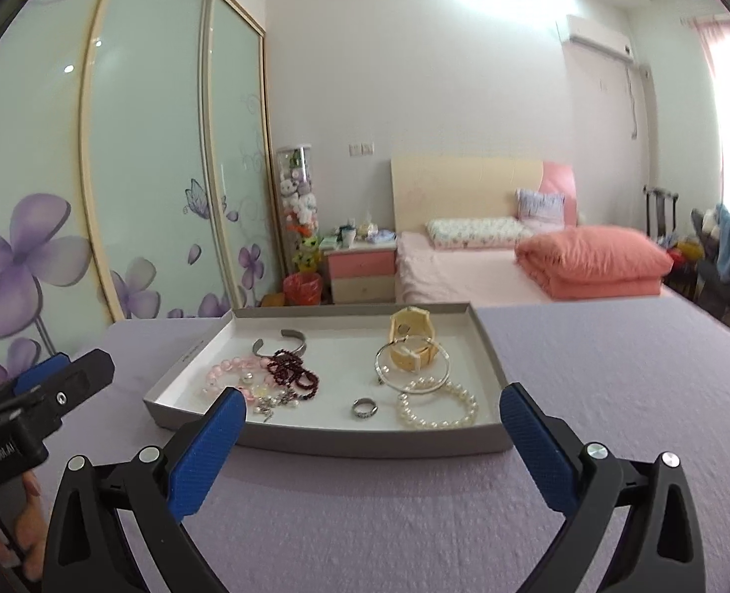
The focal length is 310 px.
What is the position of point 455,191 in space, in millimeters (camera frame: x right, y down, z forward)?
(645, -755, 2048)

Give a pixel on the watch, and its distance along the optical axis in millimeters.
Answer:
(412, 338), 310 millimeters

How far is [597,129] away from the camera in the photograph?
1773mm

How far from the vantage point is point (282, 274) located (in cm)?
234.1

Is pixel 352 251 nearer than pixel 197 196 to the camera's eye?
No

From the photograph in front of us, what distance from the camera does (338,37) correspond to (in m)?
1.698

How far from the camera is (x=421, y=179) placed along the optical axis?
2.039 meters

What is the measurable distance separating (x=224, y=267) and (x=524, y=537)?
162.5cm

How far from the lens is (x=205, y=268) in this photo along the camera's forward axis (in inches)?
52.01

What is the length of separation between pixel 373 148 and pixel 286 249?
100.1cm

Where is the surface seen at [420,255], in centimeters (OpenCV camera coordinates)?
(31.2, -23.5, 171.4)

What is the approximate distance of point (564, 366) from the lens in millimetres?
273

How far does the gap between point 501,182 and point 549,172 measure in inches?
17.53

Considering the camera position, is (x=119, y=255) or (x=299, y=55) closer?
(x=119, y=255)

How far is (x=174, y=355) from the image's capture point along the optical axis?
1.191 feet

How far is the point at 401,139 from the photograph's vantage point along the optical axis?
6.563 ft

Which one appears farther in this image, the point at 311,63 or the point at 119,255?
the point at 311,63

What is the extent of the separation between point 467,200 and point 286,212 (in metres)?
1.299
